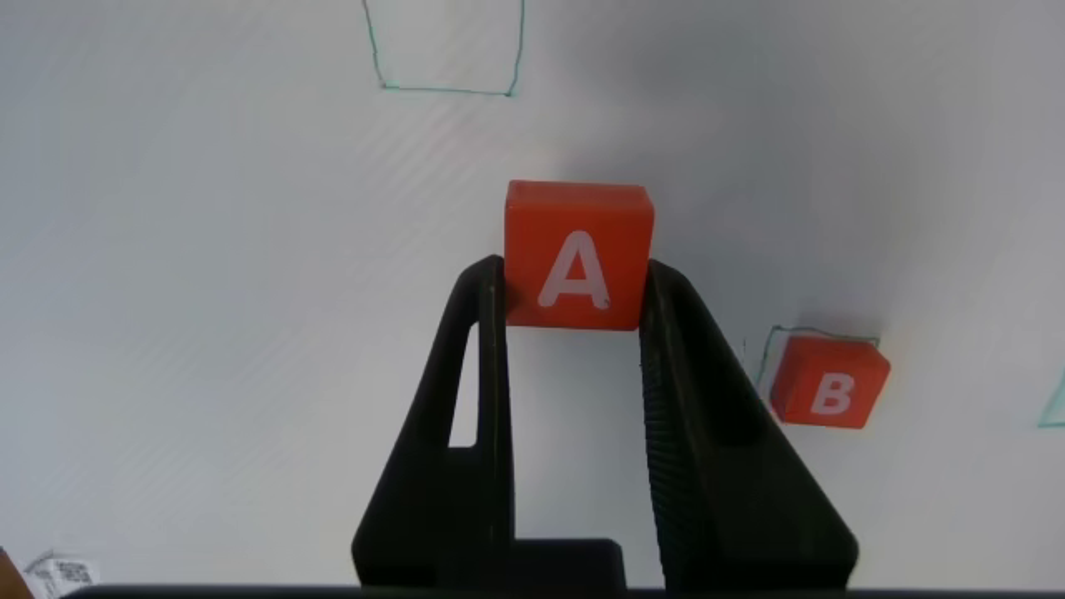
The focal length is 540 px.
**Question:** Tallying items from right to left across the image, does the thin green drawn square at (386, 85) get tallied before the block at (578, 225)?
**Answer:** No

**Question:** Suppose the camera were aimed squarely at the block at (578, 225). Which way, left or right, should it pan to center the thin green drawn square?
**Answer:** Left

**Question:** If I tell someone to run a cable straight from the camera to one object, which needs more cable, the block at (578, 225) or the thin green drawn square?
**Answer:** The thin green drawn square

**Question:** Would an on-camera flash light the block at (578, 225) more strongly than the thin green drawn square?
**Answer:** Yes

